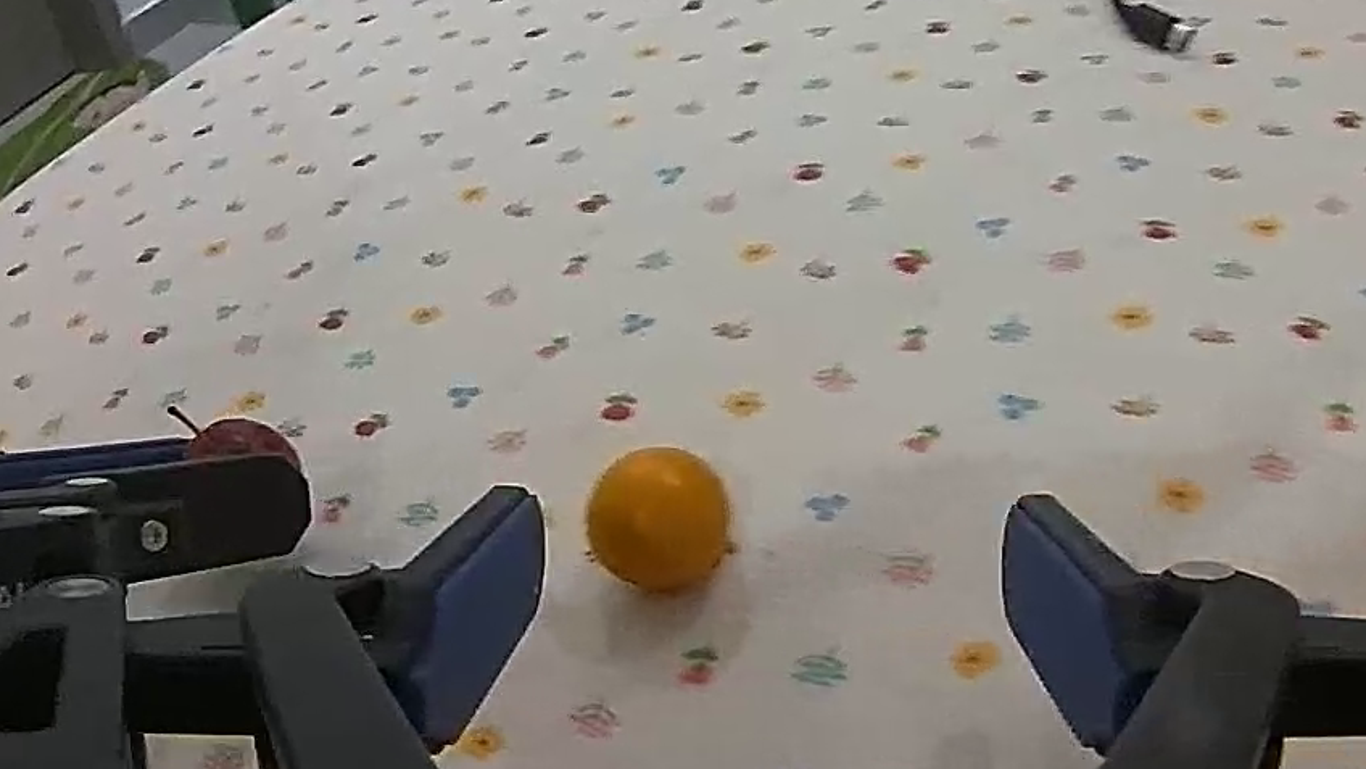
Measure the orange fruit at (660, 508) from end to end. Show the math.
Real size ≈ 2.5 cm
Edges: (660, 447), (660, 597)
Size in the image = 597 - 447 = 150 px
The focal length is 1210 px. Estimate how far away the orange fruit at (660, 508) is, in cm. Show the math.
Depth = focal length · real size / size in the image = 1210 · 2.5 / 150 = 20.2 cm
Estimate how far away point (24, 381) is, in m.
0.283
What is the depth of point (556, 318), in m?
0.272
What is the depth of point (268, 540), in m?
0.192
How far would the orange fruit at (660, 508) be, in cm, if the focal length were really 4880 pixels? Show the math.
Depth = focal length · real size / size in the image = 4880 · 2.5 / 150 = 81.3 cm
